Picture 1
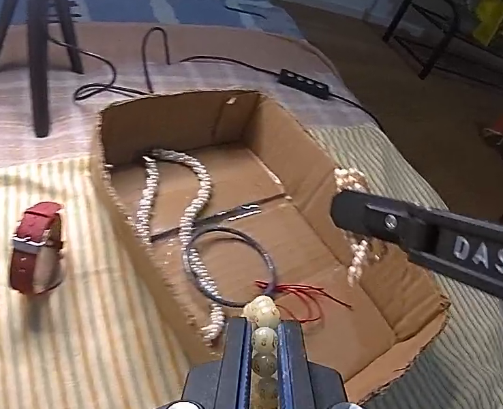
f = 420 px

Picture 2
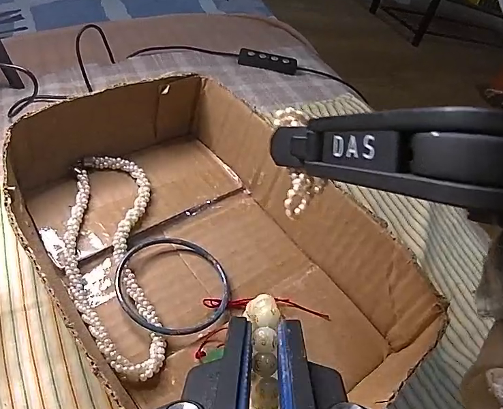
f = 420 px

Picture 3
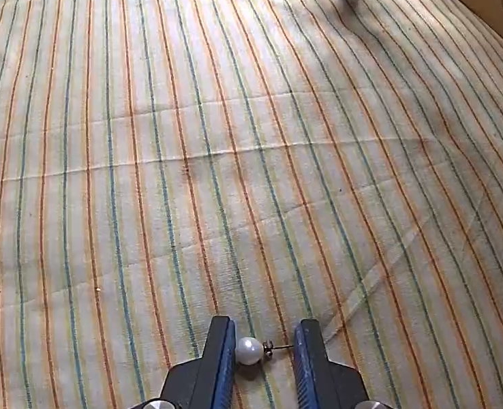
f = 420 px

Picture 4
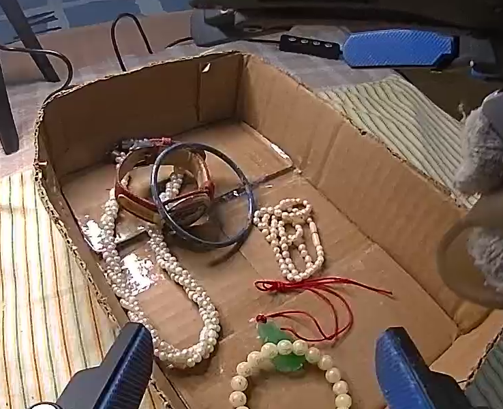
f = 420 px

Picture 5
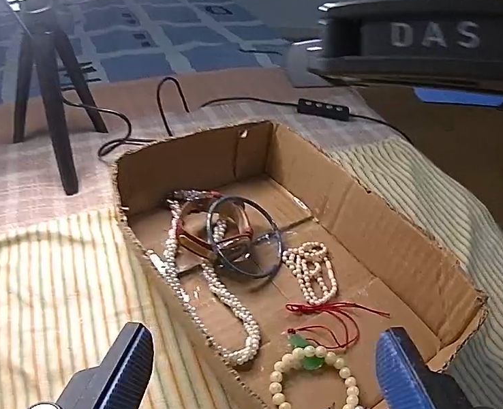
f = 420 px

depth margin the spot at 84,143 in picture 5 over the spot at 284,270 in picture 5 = 11.6 cm
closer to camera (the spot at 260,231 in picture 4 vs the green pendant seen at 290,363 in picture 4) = the green pendant seen at 290,363 in picture 4
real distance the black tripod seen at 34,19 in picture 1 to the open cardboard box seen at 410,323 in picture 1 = 39.9 cm
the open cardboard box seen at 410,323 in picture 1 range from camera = 30.4 cm
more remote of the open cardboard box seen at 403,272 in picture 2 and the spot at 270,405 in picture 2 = the open cardboard box seen at 403,272 in picture 2
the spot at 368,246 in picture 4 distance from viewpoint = 26.1 cm
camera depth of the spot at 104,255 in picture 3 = 13.2 cm
